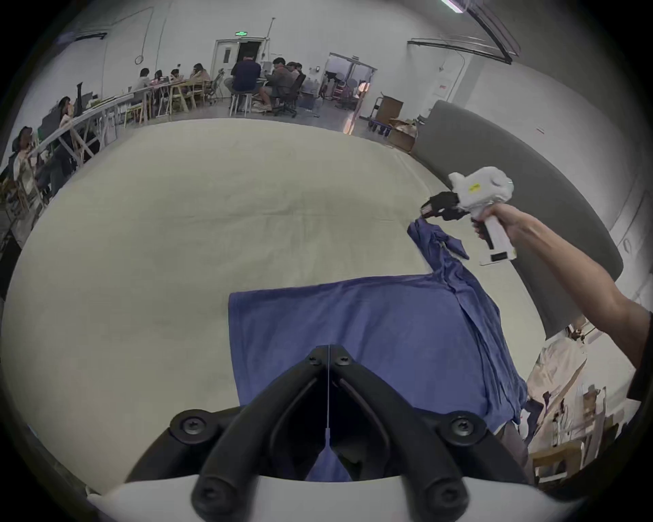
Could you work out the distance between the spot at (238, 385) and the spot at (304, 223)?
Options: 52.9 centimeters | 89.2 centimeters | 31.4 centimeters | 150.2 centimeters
31.4 centimeters
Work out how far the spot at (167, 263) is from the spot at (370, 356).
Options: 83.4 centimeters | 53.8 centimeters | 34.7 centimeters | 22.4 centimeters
34.7 centimeters
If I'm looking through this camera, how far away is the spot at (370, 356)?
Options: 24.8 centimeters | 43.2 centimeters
24.8 centimeters
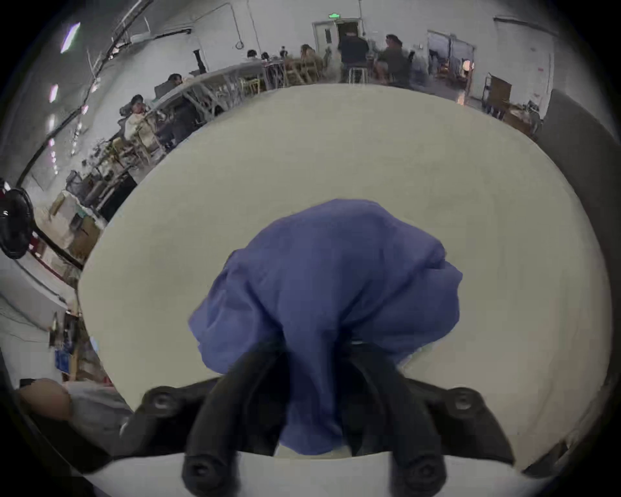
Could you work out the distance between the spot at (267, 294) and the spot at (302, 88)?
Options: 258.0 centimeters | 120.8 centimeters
120.8 centimeters
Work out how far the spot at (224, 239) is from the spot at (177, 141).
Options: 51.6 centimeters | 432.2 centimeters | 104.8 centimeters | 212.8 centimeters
212.8 centimeters
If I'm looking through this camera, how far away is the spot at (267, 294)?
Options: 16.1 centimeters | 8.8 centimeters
8.8 centimeters
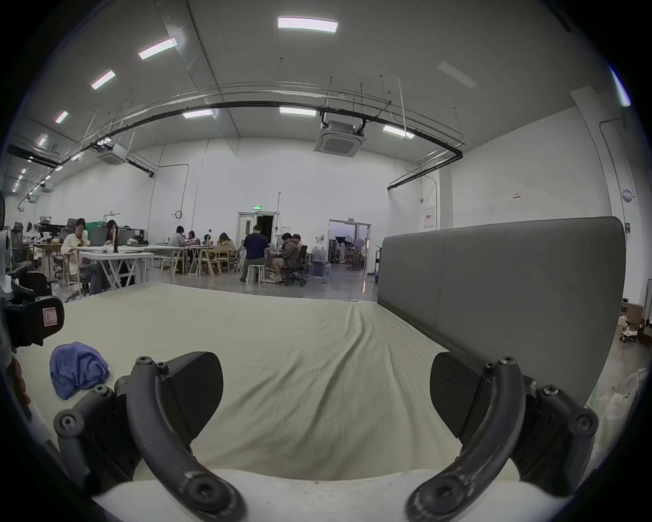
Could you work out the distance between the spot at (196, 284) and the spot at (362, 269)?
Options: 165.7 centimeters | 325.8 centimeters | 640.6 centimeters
640.6 centimeters
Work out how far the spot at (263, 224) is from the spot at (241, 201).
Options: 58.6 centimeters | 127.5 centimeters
127.5 centimeters
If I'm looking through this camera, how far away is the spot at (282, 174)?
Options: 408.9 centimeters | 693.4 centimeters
693.4 centimeters
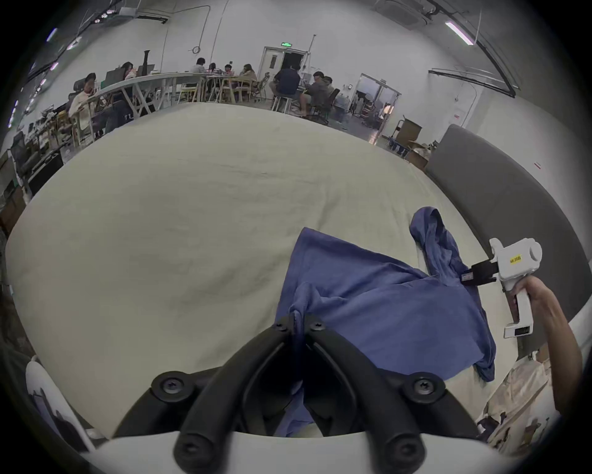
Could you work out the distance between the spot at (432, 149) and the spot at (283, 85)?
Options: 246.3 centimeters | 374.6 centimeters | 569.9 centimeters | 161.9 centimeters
374.6 centimeters
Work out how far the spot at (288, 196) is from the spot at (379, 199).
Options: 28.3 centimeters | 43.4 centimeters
28.3 centimeters
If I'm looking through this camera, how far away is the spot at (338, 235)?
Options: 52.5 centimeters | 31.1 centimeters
31.1 centimeters
